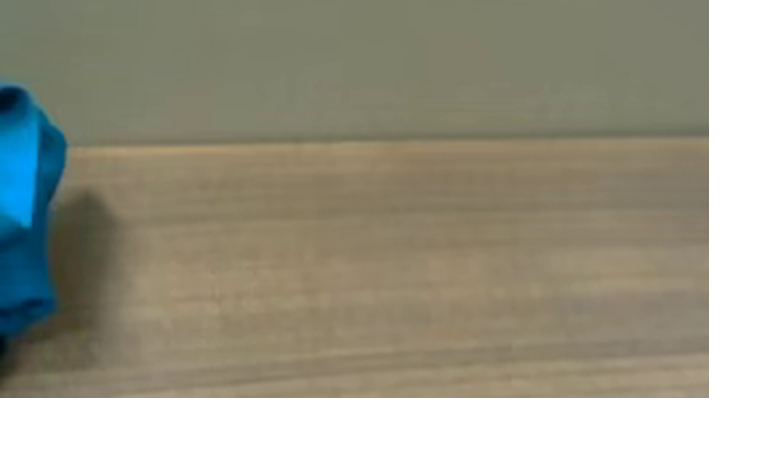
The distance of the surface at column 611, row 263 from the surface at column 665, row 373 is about 9.3 cm.
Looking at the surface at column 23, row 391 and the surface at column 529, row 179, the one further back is the surface at column 529, row 179.
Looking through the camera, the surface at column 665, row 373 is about 46.1 cm away.
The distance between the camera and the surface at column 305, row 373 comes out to 43.6 cm.
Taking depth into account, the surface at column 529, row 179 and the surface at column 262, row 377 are 26.6 cm apart.
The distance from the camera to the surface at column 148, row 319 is 45.7 cm.
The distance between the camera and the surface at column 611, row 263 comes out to 53.9 cm.
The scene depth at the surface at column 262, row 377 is 42.9 cm.
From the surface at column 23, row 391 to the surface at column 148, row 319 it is 7.8 cm.
